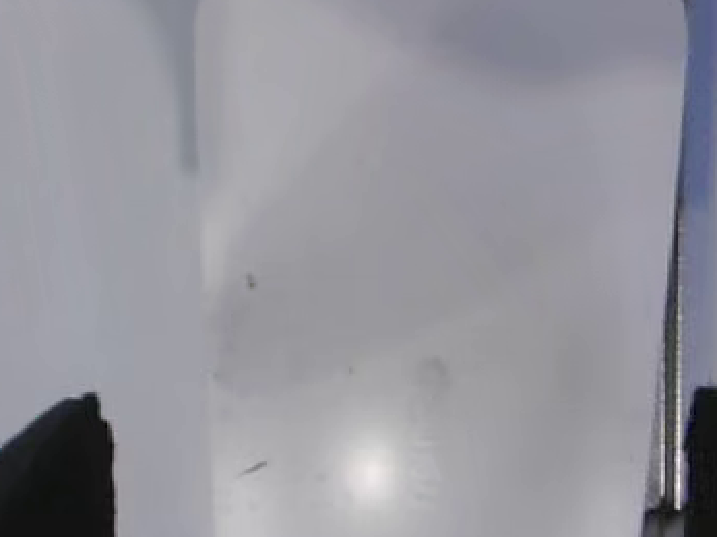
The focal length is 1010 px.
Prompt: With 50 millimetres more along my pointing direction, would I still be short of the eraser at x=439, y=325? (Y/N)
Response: N

